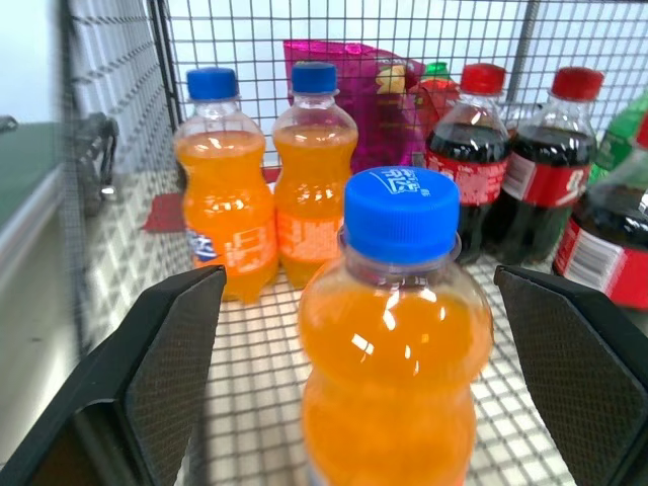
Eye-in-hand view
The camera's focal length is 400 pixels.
From where the picture was taken, the bottle at <396, 343> is about 0.10 m away.
Pixel <398, 212> sits 0.09 m from the camera.
The Euclidean distance from pixel <606, 388> to the bottle at <396, 343> measures 0.05 m.
Along the camera's viewing axis, pixel <192, 81> is 0.24 m out.
From the lens, pixel <343, 137> is about 0.27 m away.
